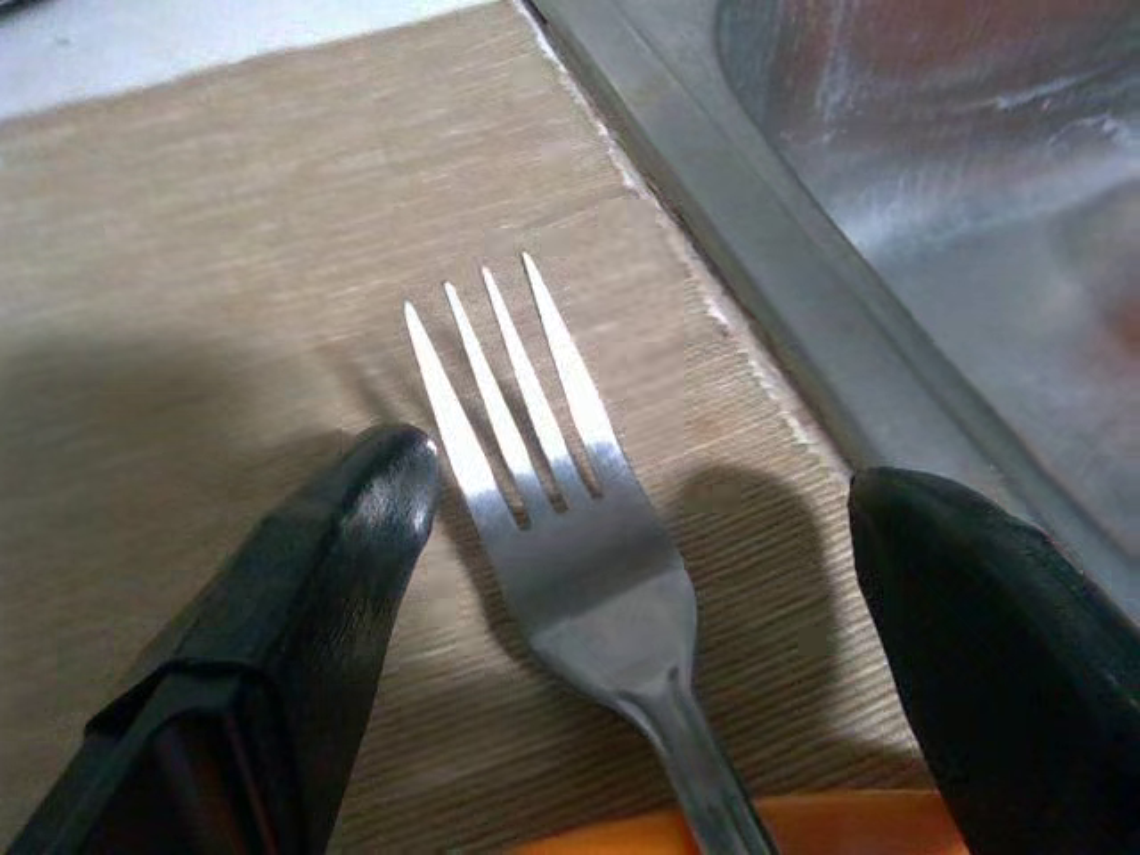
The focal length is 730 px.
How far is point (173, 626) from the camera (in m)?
0.065
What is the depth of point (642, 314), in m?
0.147
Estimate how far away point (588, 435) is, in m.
0.132
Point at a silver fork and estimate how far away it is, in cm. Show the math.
Pixel: (595, 586)
Opposite edges: (514, 615), (669, 539)
Span in pixels = sqrt((669 - 514)**2 + (615 - 539)**2) = 173 px
Actual span ~ 2.8 cm
Depth = focal length * actual span / span in pixels = 730 * 2.8 / 173 = 11.8 cm
